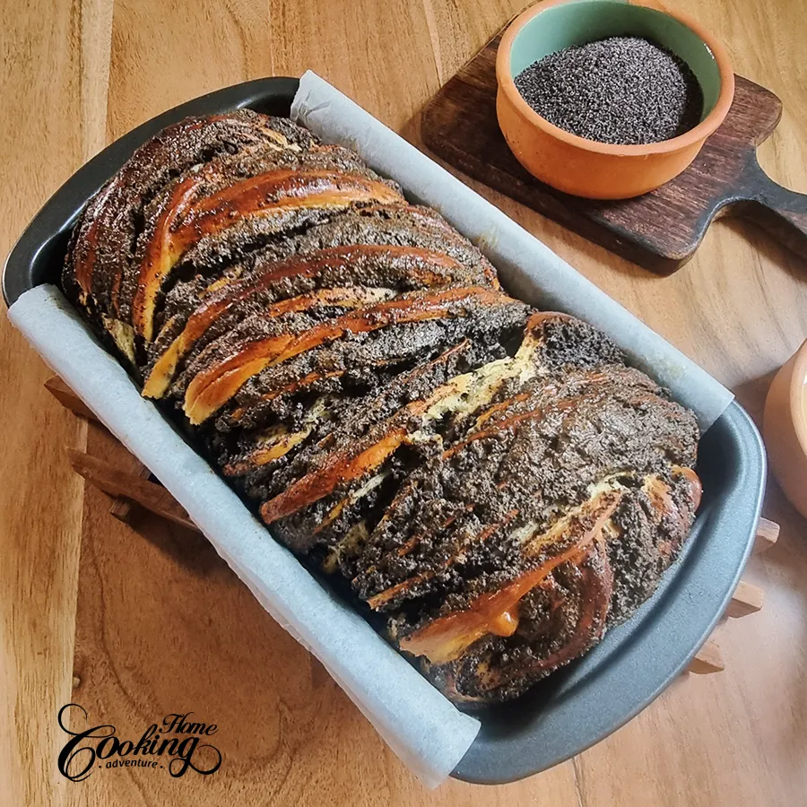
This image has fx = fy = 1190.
Prompt: What's the range from the camera to pixel (177, 383)? Report lengths in mm. Format: JSON
Response: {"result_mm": 416}

Prompt: Does the black poppy seed pile at pixel (614, 91) lie farther from the camera than the wooden trivet at pixel (163, 505)? Format: JSON
Response: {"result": true}

Prompt: depth from camera for pixel (769, 690)
Report lengths in mm. Format: JSON
Response: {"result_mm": 464}

Prompt: Under 610 mm from the camera, the braided bread at pixel (390, 397)? Format: JSON
Response: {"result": true}

Prompt: Straight-line distance, the braided bread at pixel (390, 397) to the white parchment liner at pixel (245, 534)? Report lengths in mm. Format: JSON
Response: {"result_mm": 67}

Prompt: Give the depth of the white parchment liner at pixel (245, 534) relative to the camera. Report lengths in mm. Format: JSON
Response: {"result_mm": 397}

